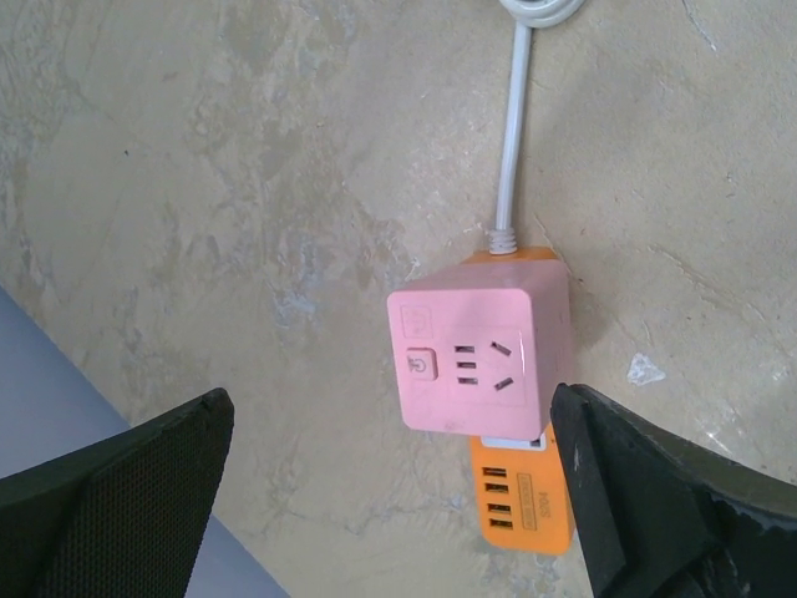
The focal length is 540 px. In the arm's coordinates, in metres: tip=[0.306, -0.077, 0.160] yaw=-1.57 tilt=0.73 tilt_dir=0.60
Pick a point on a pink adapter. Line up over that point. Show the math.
Pink adapter: at (478, 317)
Where the gripper would land: (476, 334)
Error right in the picture ≈ 0.001 m
Error up in the picture ≈ 0.006 m
Picture right, in the arm's axes = (cos(yaw), sin(yaw)) = (cos(-1.57), sin(-1.57)) = (0.001, -1.000)
Picture up, in the arm's axes = (-sin(yaw), cos(yaw)) = (1.000, 0.001)
Move = error right × picture right + error up × picture up = 0.001 × (0.001, -1.000) + 0.006 × (1.000, 0.001) = (0.006, -0.001) m
Goal = tip + move = (0.306, -0.077) + (0.006, -0.001) = (0.312, -0.078) m
Length of the move = √(0.006² + (-0.001)²) = 0.006 m
Lined up already (within 0.02 m)? 0.006 < 0.02, so yes
